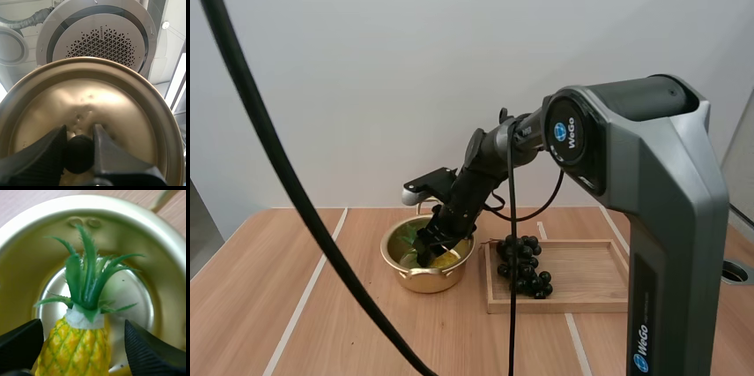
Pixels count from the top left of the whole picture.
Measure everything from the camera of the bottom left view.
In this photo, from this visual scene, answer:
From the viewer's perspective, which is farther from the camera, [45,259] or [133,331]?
[45,259]

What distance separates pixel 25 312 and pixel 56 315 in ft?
0.107

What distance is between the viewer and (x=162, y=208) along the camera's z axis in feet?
0.542

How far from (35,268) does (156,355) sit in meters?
0.136

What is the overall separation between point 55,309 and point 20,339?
0.085m

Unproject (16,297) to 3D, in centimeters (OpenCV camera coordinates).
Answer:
(-7.6, 1.5, 15.1)

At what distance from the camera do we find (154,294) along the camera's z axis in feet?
0.484

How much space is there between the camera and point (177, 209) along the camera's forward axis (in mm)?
162

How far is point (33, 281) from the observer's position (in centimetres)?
16.4

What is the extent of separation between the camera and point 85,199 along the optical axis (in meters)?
0.104

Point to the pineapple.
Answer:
(74, 349)

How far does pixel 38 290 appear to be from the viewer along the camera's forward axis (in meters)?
0.173

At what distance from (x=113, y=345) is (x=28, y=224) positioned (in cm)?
13.6

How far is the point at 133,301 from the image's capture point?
157 mm

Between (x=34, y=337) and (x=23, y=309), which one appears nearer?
(x=34, y=337)

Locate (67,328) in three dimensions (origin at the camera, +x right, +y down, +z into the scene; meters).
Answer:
(-0.017, 0.031, 0.102)

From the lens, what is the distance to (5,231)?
0.364ft

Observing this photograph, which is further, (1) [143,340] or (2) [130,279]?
(2) [130,279]
